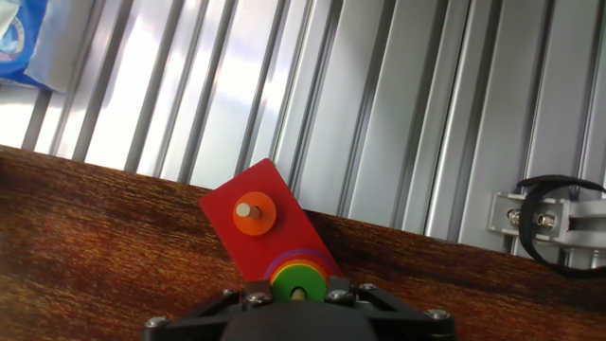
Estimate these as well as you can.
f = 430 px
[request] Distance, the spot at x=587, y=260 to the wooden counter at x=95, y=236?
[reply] about 347mm
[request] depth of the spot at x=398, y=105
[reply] about 319mm
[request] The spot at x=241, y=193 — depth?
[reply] about 294mm
